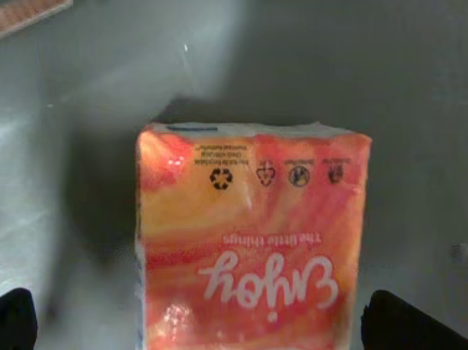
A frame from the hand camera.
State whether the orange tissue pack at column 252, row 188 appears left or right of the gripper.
Right, no doubt.
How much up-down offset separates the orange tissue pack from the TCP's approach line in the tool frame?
That's 3.1 centimetres up, gripper frame.
